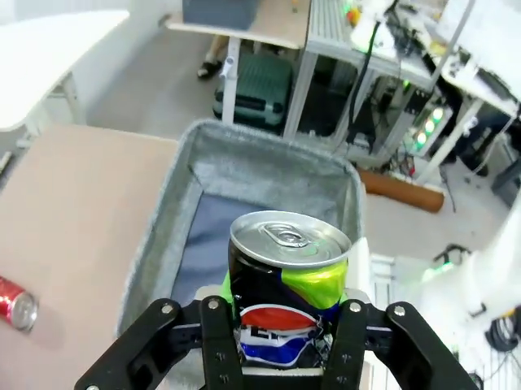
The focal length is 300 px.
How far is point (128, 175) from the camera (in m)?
0.41
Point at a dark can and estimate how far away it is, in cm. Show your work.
Location: (286, 256)
Endpoints: (229, 265), (344, 278)
Span in the image = √((344 - 229)² + (278 - 265)²) = 116 px
Actual span ≈ 4.6 cm
Distance = focal length · actual span / span in the image = 300 · 4.6 / 116 = 11.9 cm
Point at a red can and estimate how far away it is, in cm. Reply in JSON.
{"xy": [19, 305], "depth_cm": 24.8}
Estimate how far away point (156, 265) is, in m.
0.31
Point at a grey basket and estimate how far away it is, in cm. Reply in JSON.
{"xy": [229, 14], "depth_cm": 114.7}
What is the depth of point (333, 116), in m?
1.50
